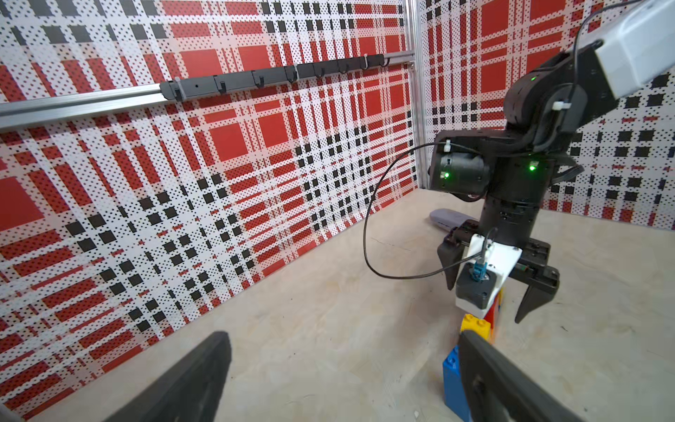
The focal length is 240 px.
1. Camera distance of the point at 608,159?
Approx. 581 mm.
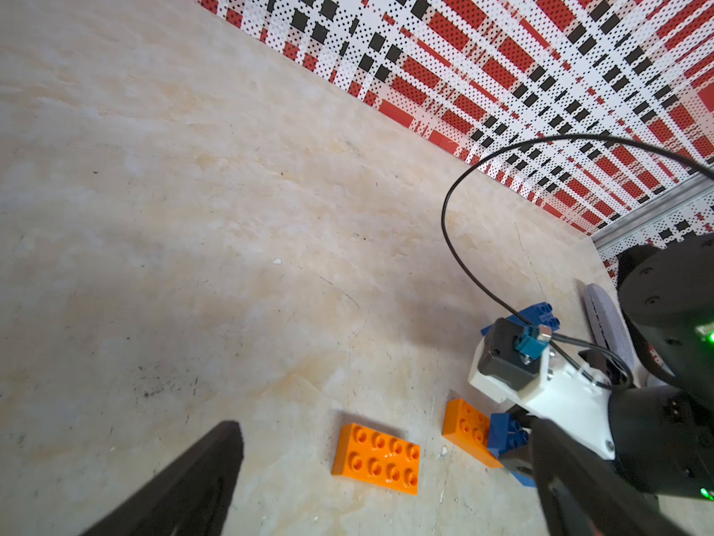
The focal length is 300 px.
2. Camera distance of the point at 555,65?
Approx. 468 mm.
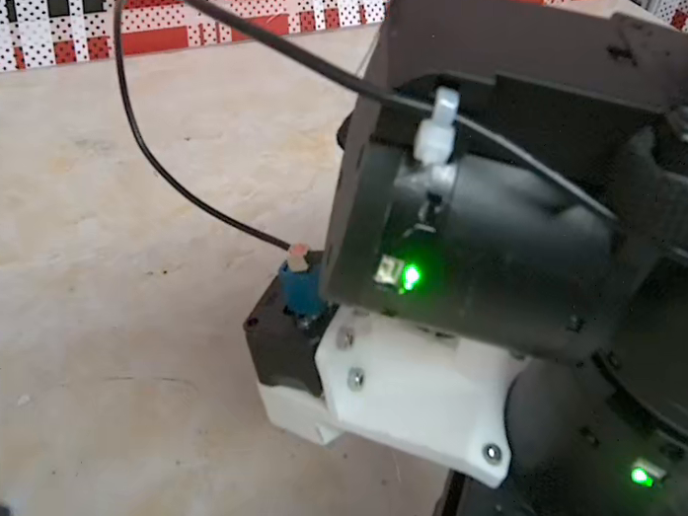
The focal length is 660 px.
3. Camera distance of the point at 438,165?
Approx. 122 mm.
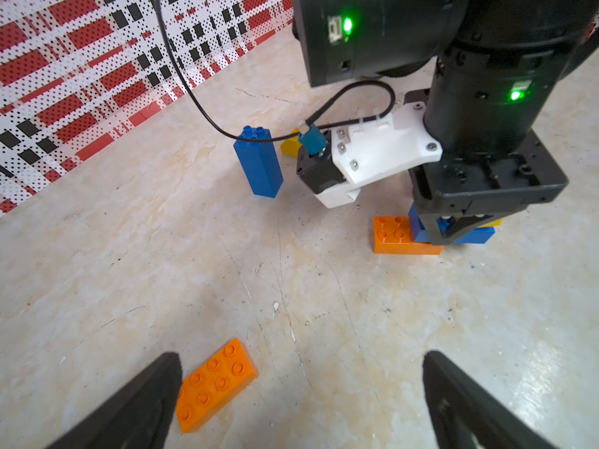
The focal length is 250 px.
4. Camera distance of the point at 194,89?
Approx. 540 mm.
